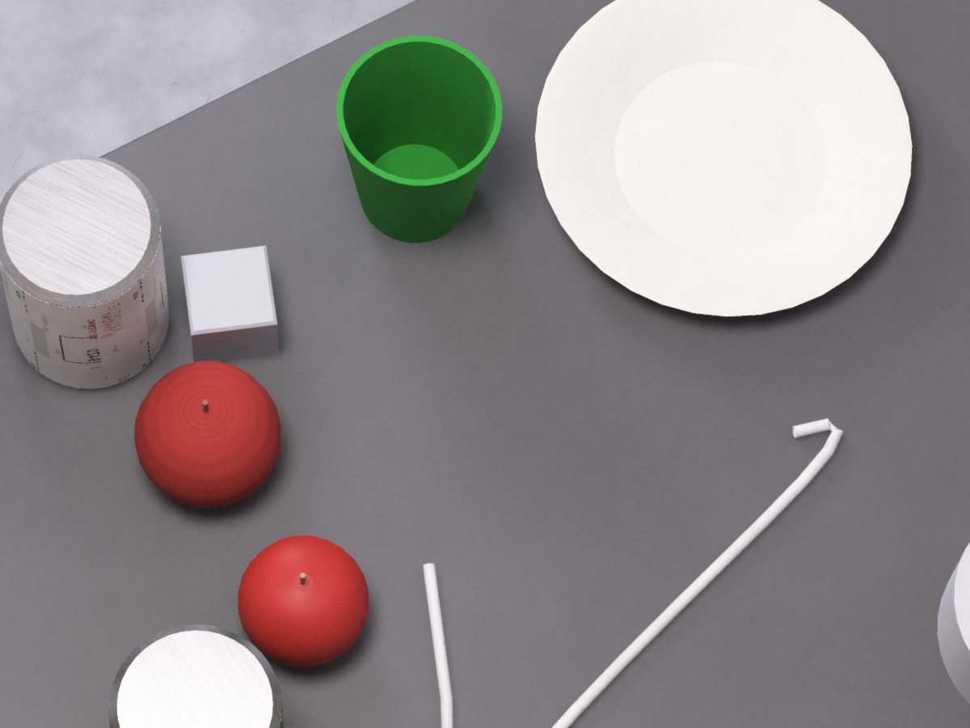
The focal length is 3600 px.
Query: the cube, width
(1) 0.04 m
(2) 0.07 m
Result: 1
Query: I'm wondering whether the cup is less wide than 0.2 m.
(1) Yes
(2) No
Result: 1
Query: What's the distance between the cube @ column 229, row 304 and the plate @ column 723, row 150?
(1) 0.26 m
(2) 0.14 m
(3) 0.95 m
(4) 0.50 m
Result: 1
Query: What is the Euclidean distance between the can @ column 84, row 271 and the cup @ column 418, row 133?
(1) 0.81 m
(2) 0.21 m
(3) 0.11 m
(4) 0.41 m
Result: 2
